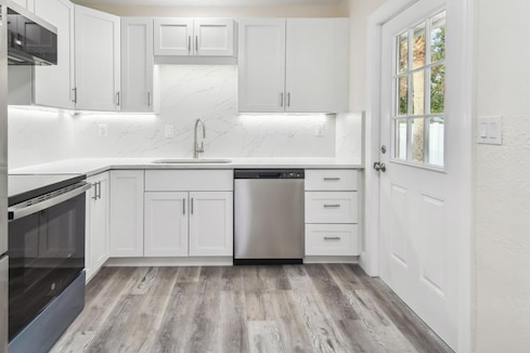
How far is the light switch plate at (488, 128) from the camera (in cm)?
144.6
